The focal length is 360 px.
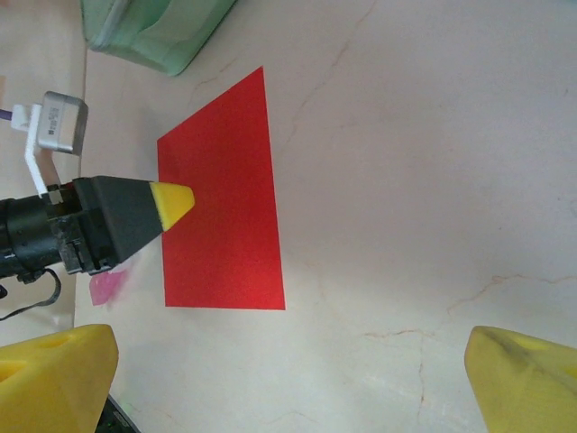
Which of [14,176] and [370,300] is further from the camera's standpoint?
[14,176]

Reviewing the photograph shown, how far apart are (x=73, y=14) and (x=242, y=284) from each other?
0.69 m

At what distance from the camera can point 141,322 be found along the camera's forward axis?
1.471 feet

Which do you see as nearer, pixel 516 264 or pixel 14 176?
pixel 516 264

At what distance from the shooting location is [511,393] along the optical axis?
7.6cm

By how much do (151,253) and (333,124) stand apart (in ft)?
0.97

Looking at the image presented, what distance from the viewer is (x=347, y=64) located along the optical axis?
23.0 cm

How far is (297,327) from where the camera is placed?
0.836 feet

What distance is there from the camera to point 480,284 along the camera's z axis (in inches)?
6.67

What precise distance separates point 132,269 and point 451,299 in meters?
0.41

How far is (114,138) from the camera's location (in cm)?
53.5

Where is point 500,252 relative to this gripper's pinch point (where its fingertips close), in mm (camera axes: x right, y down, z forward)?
(98, -17, 70)

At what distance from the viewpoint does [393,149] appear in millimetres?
204

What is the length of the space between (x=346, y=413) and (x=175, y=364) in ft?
0.75

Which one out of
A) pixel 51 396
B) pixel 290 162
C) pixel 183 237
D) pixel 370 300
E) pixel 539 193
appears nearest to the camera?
pixel 51 396

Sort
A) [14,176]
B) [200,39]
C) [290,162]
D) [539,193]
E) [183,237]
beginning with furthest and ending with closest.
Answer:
[14,176] → [183,237] → [200,39] → [290,162] → [539,193]

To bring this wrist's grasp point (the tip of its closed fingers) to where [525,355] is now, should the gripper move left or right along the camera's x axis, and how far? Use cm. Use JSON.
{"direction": "right", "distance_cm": 4.8}

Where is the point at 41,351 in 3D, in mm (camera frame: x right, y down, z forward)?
(-52, 29, 75)

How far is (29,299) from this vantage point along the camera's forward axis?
0.65m

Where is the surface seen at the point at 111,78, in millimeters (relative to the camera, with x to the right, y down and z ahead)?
(-278, -218, 556)

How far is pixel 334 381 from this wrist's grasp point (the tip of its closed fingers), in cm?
15.7

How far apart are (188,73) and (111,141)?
238 millimetres

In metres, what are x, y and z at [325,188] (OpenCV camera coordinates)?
(0.026, -0.019, 0.239)

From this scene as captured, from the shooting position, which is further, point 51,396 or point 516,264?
point 516,264

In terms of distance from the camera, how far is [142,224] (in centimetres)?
23.9

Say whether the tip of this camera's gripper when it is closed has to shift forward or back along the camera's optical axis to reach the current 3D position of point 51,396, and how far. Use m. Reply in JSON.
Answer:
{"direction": "back", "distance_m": 0.023}

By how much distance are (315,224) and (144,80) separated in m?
0.35
